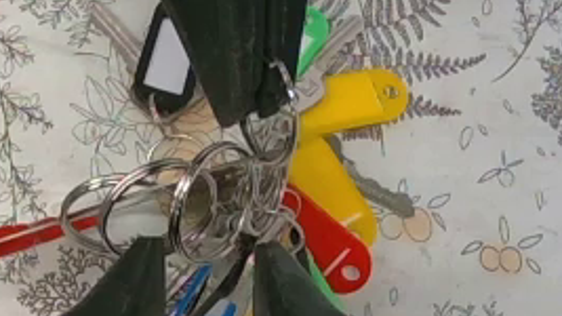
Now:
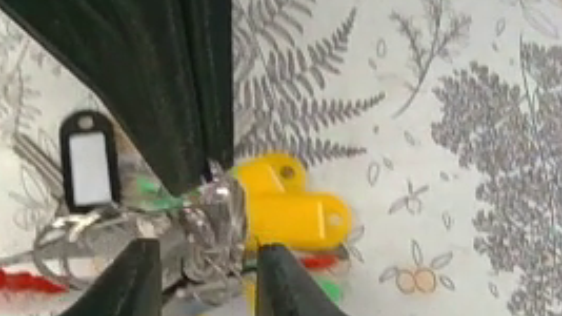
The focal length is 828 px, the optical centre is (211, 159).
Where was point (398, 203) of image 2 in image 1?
[490, 173]
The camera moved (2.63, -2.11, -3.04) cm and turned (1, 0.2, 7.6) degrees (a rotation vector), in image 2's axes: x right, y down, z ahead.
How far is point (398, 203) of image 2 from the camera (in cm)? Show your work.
Match in image 1: (490, 173)
Lens distortion: small
With the camera's turn undone = (490, 173) rotated by (-1, -0.2, -7.6) degrees = (487, 151)
Parallax in x = 487 - 398 = 89 px
Pixels from centre = 487 - 211 = 276 px
Depth = (focal length * move right - pixels from centre * move ahead) / parallax = (828 * 2.63 - 276 * (-3.04)) / 89 = (2177.64 - (-839.04)) / 89 = 3016.68 / 89 = 33.9 cm
